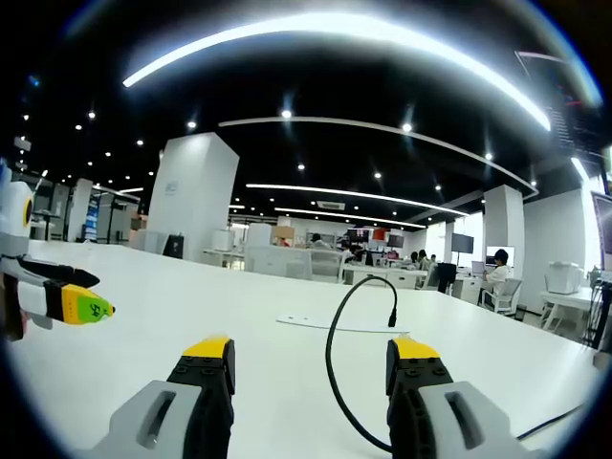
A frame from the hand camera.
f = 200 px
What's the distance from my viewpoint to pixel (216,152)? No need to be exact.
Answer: 2.8 metres
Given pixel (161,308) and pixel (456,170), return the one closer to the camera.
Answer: Pixel (161,308)
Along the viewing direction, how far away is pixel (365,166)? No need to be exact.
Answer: 4.2 metres
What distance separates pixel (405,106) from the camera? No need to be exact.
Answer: 2.1 metres
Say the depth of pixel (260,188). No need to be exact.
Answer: 5.5 metres
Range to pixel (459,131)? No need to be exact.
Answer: 2.2 metres
